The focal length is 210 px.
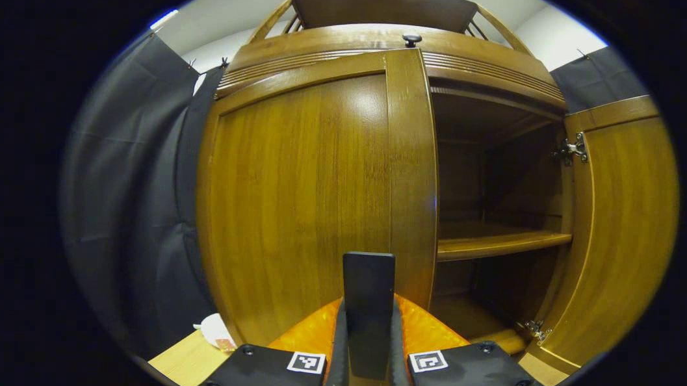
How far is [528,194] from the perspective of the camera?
1.009ft

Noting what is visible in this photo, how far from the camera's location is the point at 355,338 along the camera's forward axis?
114 millimetres

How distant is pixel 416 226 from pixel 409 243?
17mm

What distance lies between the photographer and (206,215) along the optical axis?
0.754 ft

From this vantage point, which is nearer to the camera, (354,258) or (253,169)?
(354,258)

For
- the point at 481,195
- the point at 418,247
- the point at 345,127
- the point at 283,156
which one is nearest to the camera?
the point at 418,247

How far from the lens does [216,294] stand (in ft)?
0.73

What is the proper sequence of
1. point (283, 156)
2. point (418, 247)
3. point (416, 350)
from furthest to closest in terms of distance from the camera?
point (283, 156)
point (418, 247)
point (416, 350)

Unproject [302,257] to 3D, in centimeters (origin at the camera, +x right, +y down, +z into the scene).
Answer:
(-4.1, 7.0, 19.1)

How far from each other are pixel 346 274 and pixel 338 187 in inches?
3.42

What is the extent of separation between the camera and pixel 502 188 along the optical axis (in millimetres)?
423

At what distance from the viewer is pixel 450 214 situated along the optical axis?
21.43 inches

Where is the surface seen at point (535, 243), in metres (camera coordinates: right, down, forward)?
(0.255, 0.073, 0.180)

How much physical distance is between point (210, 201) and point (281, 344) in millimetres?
224

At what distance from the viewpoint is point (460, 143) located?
0.51m

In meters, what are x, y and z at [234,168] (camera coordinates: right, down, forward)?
(-0.132, -0.034, 0.224)

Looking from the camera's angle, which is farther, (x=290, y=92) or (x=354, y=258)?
(x=290, y=92)

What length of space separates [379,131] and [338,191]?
0.07 metres

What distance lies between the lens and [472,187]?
523mm

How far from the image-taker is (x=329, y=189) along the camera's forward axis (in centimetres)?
18.4

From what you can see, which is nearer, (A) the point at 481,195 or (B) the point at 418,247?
(B) the point at 418,247

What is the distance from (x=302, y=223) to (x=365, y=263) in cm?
8.9
